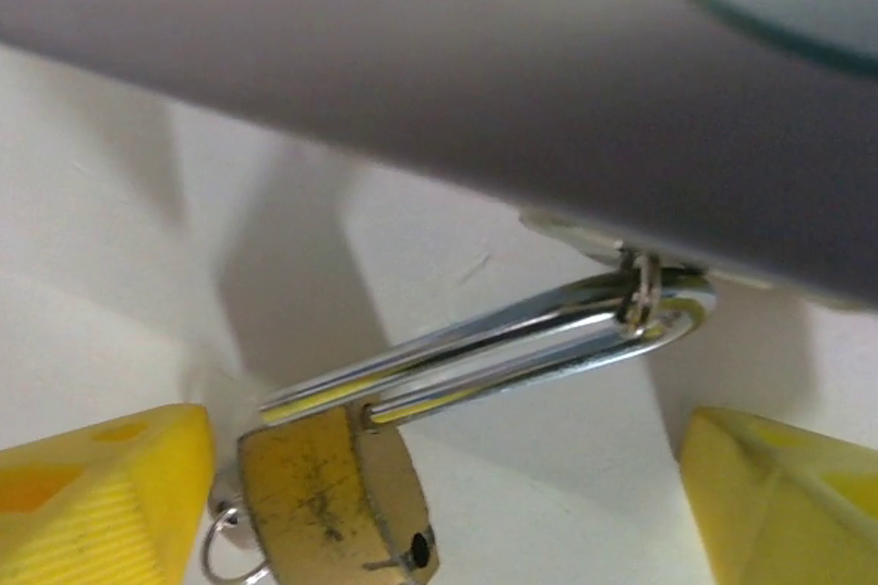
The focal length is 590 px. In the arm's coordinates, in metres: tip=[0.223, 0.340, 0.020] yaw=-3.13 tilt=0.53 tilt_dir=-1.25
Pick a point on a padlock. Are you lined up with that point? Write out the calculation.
Padlock: at (324, 491)
Going straight down, the gripper lands at: (459, 423)
Error right in the image ≈ -0.018 m
Error up in the image ≈ -0.007 m
Image right, in the arm's axes = (cos(yaw), sin(yaw)) = (cos(-3.13), sin(-3.13)) = (-1.000, -0.012)
Image up, in the arm's axes = (-sin(yaw), cos(yaw)) = (0.012, -1.000)
Move = error right · image right + error up · image up = -0.018 · (-1.000, -0.012) + (-0.007) · (0.012, -1.000) = (0.018, 0.007) m
New position = tip + move = (0.223, 0.340) + (0.018, 0.007) = (0.241, 0.347) m
Distance to move = √(0.018² + 0.007²) = 0.019 m
Lined up (within 0.02 m)? 0.019 < 0.02, so yes
